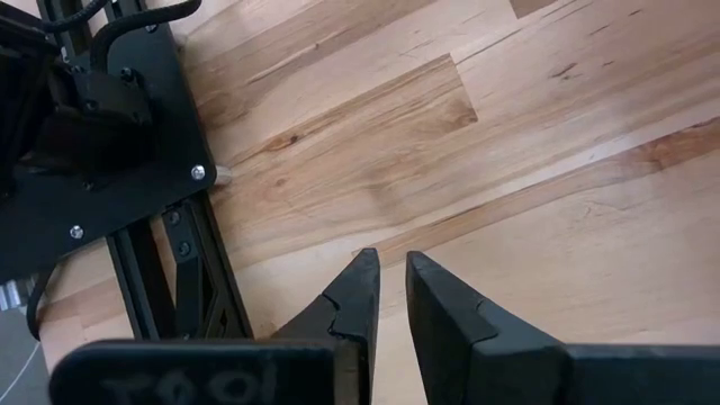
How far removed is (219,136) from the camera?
250 mm

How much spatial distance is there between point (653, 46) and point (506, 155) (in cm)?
8.8

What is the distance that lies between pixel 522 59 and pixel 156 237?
26.4cm

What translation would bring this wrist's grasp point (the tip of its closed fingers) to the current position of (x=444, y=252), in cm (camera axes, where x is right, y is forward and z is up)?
(3.7, 10.0, -0.8)

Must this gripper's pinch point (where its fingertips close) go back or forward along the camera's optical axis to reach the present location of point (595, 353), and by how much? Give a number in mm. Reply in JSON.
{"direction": "back", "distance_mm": 74}

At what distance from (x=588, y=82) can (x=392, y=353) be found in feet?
0.61

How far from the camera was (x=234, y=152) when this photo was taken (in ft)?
0.81

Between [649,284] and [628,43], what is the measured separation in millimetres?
124

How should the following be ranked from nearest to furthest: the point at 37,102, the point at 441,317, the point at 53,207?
the point at 441,317, the point at 37,102, the point at 53,207

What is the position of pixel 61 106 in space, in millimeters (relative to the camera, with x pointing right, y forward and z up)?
(-151, 181, 50)

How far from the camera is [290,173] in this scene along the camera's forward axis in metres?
0.24

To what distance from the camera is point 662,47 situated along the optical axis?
0.18 meters

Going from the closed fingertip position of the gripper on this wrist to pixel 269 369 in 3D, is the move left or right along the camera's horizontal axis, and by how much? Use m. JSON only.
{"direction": "left", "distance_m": 0.019}

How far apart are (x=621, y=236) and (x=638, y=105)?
0.07 meters

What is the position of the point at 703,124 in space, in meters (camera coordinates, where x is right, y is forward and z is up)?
(0.167, 0.177, 0.040)

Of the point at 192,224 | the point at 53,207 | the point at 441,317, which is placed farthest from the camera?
the point at 53,207

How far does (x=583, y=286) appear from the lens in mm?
190

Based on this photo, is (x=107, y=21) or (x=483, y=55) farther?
(x=107, y=21)

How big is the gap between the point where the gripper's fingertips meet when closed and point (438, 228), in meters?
0.11

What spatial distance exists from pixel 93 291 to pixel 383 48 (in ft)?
0.91

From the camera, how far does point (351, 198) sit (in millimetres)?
225

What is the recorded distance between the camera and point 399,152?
0.22 m

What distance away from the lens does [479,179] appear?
0.20 metres

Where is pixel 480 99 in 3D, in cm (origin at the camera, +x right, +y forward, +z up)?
(6.7, 20.5, 6.0)

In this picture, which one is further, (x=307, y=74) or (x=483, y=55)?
(x=307, y=74)

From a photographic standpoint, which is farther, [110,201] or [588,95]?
[110,201]

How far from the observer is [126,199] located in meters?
0.24
